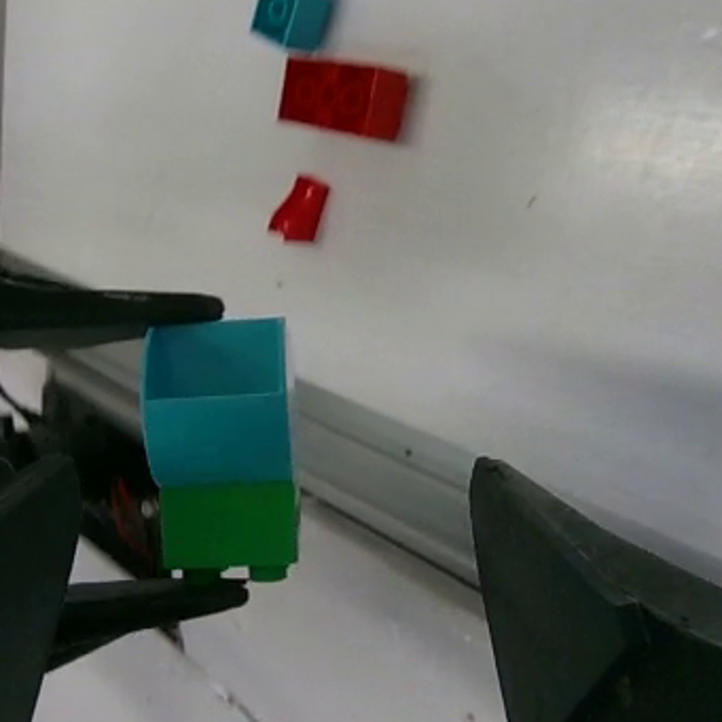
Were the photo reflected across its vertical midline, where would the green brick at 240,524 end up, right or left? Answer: right
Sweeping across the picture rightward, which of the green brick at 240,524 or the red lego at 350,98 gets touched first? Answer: the green brick
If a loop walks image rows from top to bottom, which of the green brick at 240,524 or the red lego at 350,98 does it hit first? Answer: the red lego
